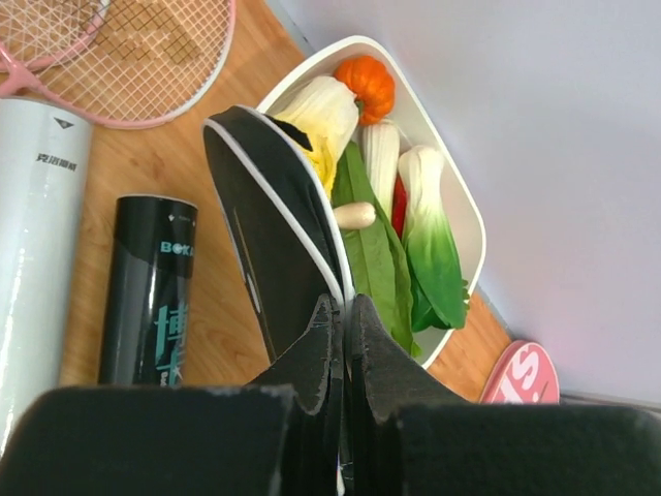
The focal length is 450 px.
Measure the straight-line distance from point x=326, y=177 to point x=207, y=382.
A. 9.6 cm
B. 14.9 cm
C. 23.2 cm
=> C. 23.2 cm
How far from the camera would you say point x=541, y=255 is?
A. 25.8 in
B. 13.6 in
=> A. 25.8 in
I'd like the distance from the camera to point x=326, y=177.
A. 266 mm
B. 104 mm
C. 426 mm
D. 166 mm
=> C. 426 mm
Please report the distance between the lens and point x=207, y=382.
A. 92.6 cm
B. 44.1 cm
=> B. 44.1 cm
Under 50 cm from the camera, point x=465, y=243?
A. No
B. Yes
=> A. No
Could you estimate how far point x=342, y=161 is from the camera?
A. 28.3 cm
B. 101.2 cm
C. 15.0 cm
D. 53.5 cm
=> D. 53.5 cm
